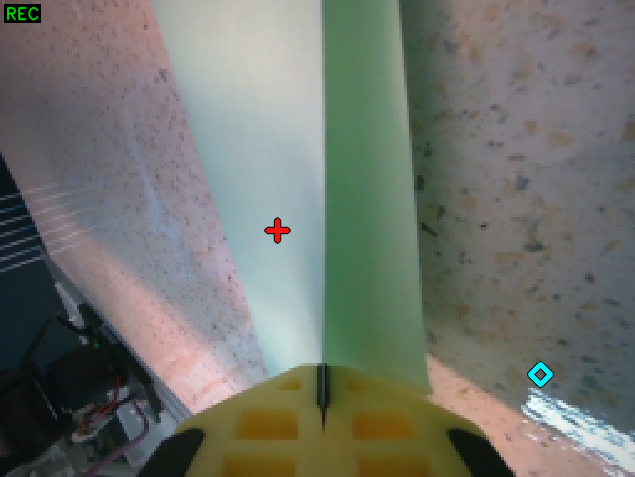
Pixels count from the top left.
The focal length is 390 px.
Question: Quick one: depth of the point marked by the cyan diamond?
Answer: Looks like 7.7cm.

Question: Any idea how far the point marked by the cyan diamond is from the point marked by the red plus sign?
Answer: About 7.5cm.

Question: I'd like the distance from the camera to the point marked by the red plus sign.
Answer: The camera is 11.6cm from the point marked by the red plus sign.

